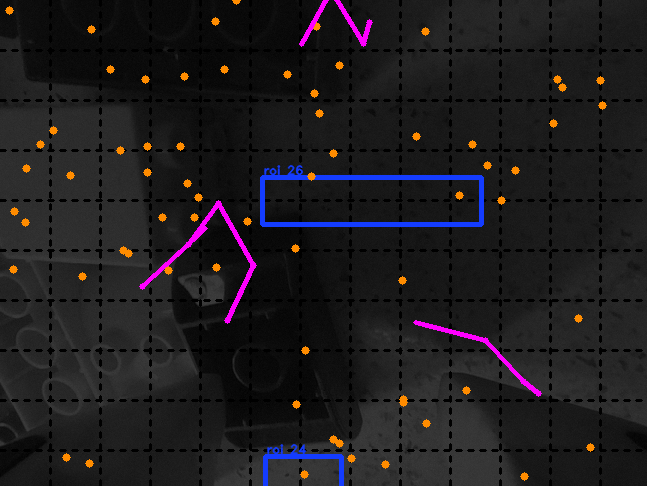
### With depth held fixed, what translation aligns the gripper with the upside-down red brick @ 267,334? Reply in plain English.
You'd go 1.5 centimetres left and 1.3 centimetres up.

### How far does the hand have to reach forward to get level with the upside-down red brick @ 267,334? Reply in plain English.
The upside-down red brick @ 267,334: 0.5 centimetres.

